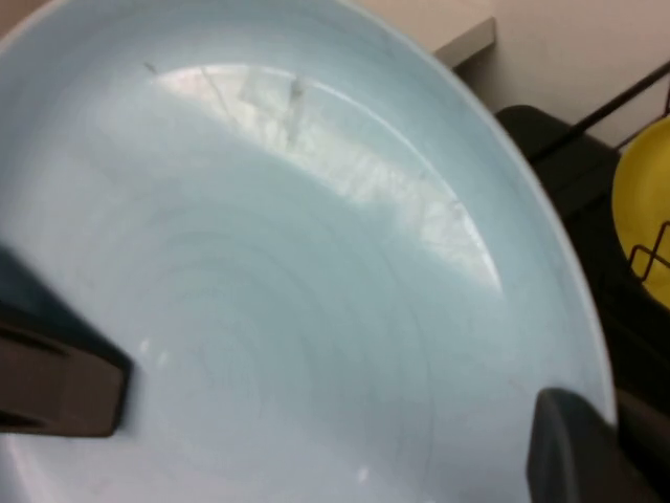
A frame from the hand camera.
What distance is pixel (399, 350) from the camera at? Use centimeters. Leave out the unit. 14.3
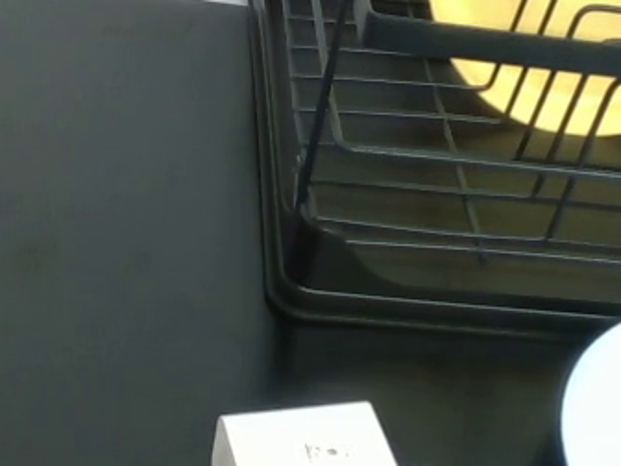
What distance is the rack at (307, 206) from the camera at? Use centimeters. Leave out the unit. 45.7
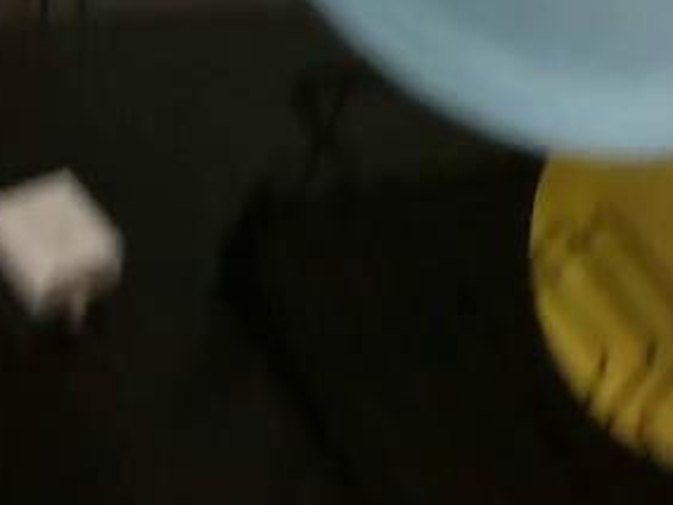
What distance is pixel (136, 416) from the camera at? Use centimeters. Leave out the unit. 65.4
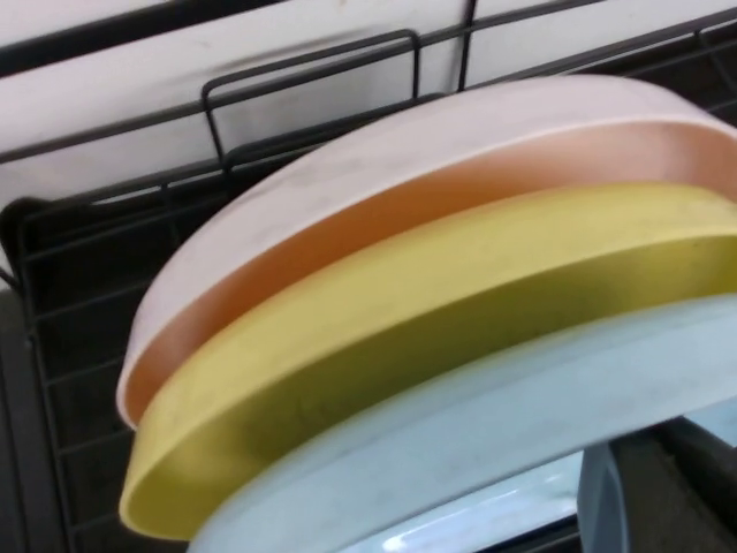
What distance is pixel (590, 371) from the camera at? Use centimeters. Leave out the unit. 9.1
